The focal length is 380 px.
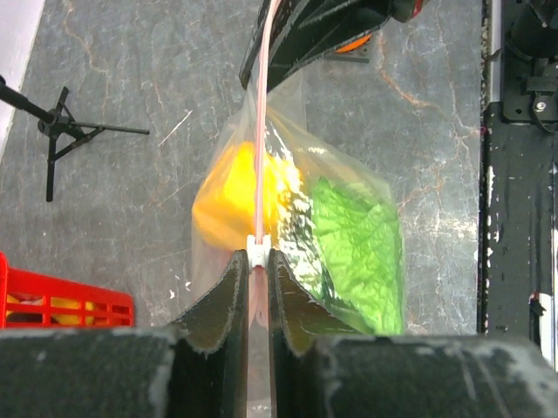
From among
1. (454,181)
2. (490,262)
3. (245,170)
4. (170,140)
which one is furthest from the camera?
(170,140)

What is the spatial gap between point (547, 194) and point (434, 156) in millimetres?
119

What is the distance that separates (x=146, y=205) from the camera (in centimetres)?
51.3

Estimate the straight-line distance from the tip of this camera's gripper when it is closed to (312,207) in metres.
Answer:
0.041

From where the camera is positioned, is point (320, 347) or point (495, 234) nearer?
point (320, 347)

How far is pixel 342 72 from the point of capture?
491 mm

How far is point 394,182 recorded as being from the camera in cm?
44.5

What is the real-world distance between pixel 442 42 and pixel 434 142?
0.432 feet

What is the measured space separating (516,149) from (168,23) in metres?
0.510

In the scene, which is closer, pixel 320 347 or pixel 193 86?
pixel 320 347

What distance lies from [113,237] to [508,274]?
18.99 inches

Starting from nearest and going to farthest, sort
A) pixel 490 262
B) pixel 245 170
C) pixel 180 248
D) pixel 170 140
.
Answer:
pixel 245 170 → pixel 490 262 → pixel 180 248 → pixel 170 140

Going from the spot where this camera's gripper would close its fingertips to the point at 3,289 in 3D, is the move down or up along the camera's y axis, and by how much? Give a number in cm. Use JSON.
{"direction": "down", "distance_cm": 4.1}

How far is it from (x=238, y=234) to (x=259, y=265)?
7.6 centimetres

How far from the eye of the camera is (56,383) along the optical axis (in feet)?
0.098

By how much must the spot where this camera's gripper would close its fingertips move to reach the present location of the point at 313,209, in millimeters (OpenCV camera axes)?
(24, -19, 27)

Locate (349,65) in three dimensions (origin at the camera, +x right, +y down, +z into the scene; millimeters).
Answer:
(90, -185, 490)

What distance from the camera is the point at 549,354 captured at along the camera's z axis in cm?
37.1

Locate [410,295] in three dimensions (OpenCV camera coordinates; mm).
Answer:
(142, 94, 414)

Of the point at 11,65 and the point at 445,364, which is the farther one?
the point at 11,65

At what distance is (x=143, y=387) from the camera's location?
0.030 meters

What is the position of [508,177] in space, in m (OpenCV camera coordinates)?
(0.249, -0.035, 0.417)

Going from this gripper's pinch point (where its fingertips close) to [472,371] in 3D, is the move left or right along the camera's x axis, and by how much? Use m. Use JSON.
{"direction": "right", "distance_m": 0.024}

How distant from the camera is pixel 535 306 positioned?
1.261 ft

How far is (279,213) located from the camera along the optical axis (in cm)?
16.9

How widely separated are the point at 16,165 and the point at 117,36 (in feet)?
0.866

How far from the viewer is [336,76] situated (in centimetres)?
49.1
